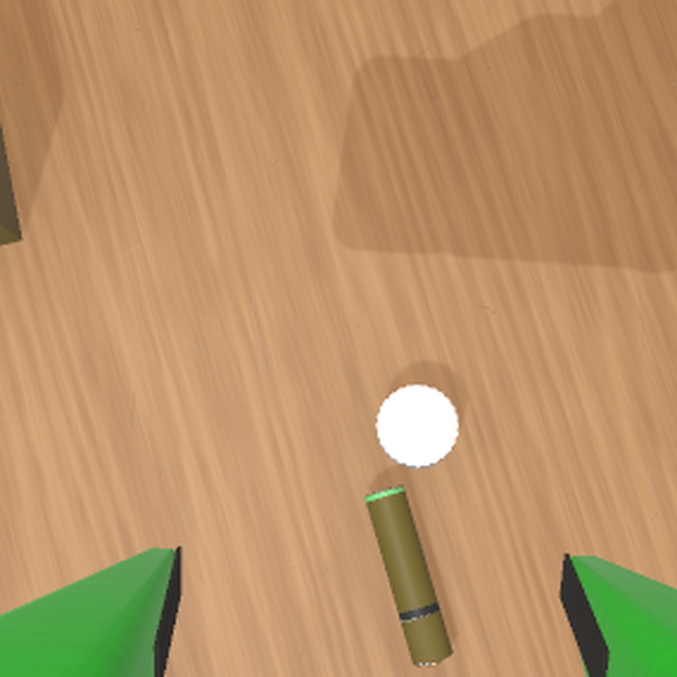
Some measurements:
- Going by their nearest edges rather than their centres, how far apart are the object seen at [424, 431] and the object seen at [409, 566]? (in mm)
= 5
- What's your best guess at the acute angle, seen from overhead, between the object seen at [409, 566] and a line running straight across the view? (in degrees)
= 74
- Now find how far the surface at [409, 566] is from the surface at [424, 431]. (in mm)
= 34
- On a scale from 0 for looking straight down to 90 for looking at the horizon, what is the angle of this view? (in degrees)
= 10
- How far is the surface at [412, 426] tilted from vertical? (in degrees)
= 90
